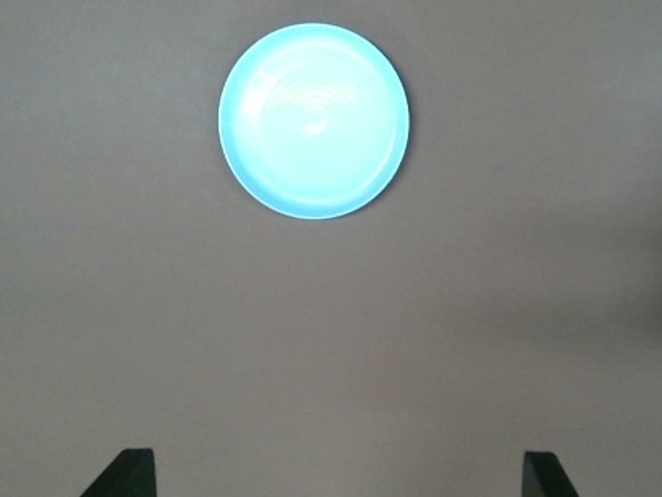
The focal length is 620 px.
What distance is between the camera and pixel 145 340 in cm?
68.7

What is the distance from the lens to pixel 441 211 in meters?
0.619

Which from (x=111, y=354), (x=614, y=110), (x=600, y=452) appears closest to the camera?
(x=614, y=110)

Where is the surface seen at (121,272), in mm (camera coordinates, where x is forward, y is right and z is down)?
(677, -221, 26)

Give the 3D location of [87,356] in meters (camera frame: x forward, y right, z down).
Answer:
(0.700, -0.265, 0.118)

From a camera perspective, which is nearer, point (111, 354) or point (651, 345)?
point (651, 345)

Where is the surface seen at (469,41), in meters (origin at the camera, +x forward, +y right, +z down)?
(0.587, 0.133, -0.198)

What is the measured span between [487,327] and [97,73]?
1.551 feet

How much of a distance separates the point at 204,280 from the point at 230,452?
0.642 ft

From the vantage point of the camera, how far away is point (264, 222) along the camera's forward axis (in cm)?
64.6

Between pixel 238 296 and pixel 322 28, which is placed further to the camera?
pixel 238 296

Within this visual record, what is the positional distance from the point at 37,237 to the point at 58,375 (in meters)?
0.155

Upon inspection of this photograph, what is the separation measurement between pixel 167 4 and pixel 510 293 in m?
0.445

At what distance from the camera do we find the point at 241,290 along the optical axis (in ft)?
2.171

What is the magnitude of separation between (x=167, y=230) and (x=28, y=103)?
0.191 meters

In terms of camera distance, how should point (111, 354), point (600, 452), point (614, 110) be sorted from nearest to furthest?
point (614, 110) < point (600, 452) < point (111, 354)

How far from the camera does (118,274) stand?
67.8 cm

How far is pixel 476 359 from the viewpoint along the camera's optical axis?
639 millimetres

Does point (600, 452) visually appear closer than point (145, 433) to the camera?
Yes

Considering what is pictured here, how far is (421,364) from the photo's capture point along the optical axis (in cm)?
64.8

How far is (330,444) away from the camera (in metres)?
0.678

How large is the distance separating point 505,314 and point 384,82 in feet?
0.856

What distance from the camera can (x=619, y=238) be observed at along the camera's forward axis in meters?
0.598
